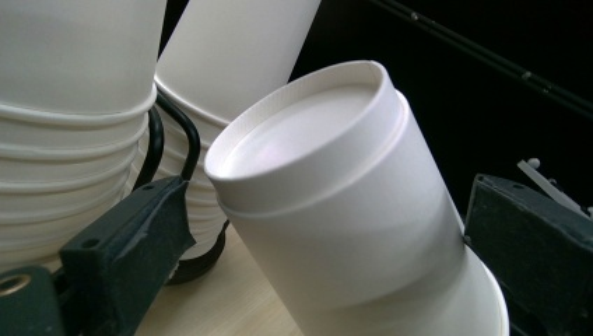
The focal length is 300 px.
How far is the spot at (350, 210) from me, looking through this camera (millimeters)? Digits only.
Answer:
73
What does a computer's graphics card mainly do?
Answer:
Renders images for the display
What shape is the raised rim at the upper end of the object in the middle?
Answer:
It is a round ring.
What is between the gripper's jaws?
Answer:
A tilted white cup, base up
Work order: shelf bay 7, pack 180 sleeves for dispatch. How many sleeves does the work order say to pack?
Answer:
180 sleeves
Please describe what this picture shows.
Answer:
A dark two-jawed gripper is around a tilted, upturned white cup, with stacks of white cups and bent black rods behind it on a light wooden surface.
